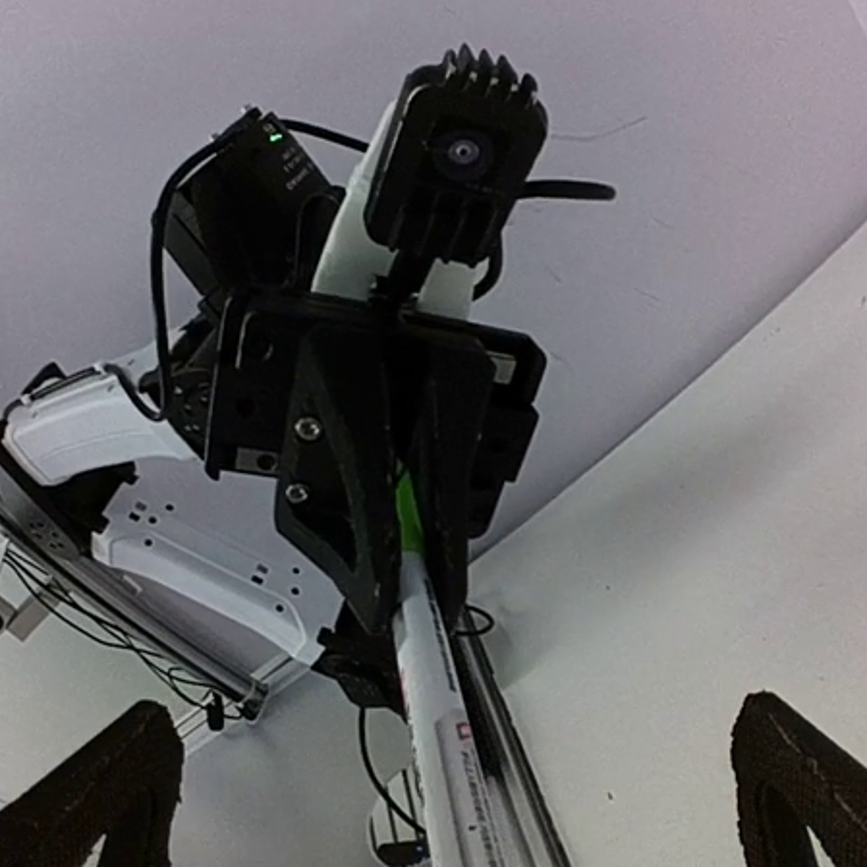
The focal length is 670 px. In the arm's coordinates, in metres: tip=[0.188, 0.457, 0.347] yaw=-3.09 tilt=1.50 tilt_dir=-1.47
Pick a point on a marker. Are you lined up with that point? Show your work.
Marker: at (439, 705)
Spot straight below the gripper: (471, 738)
Gap right in the picture ~ -0.008 m
Gap up in the picture ~ 0.009 m
Picture right, in the arm's axes = (cos(yaw), sin(yaw)) = (cos(-3.09), sin(-3.09)) = (-0.999, -0.052)
Picture up, in the arm's axes = (-sin(yaw), cos(yaw)) = (0.052, -0.999)
Move = gap right * picture right + gap up * picture up = -0.008 * (-0.999, -0.052) + 0.009 * (0.052, -0.999) = (0.008, -0.009) m
Target = tip + move = (0.188, 0.457) + (0.008, -0.009) = (0.196, 0.448) m
Length of the move = sqrt(0.008**2 + (-0.009)**2) = 0.012 m
Lined up (within 0.02 m)? 0.012 < 0.02, so yes
